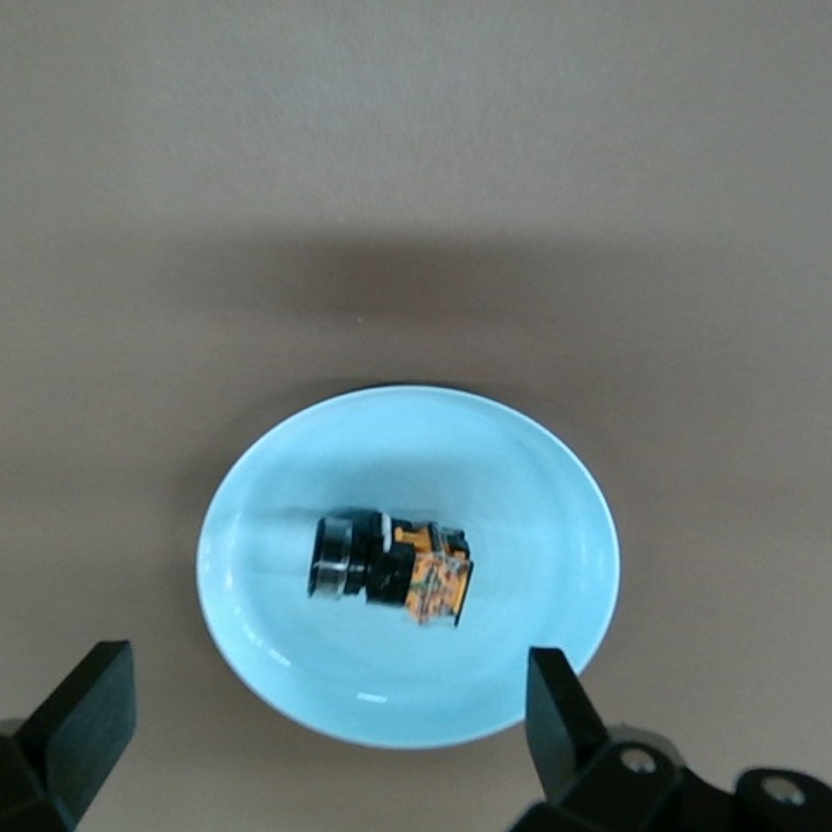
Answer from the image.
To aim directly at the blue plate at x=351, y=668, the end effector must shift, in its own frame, down.
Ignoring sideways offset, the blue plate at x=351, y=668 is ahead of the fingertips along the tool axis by 16.2 centimeters.
